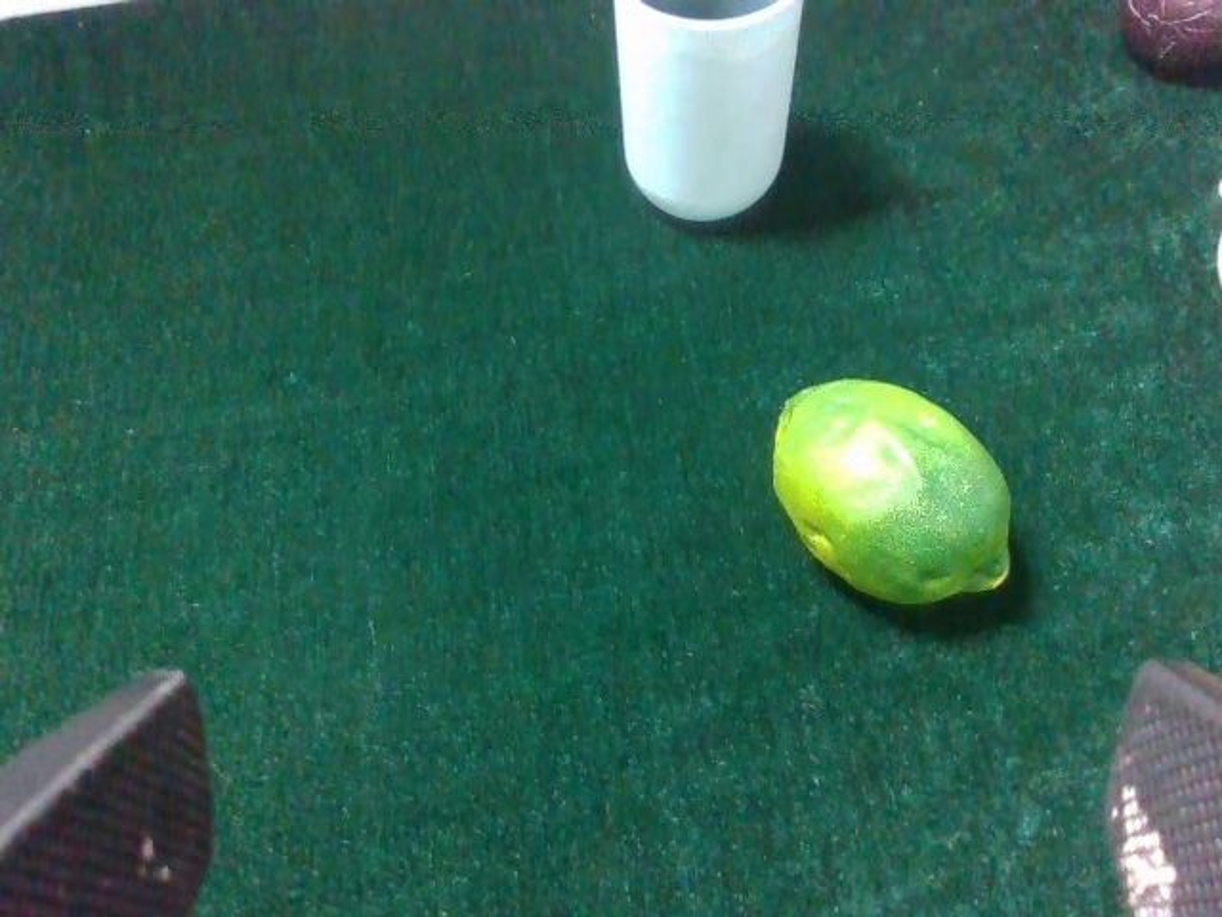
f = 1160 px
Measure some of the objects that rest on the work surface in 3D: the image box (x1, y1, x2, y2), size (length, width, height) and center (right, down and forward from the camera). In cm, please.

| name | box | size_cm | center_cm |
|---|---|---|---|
| green lime | [773, 378, 1010, 604] | [8.0, 5.3, 6.1] | [8.8, 1.7, 38.1] |

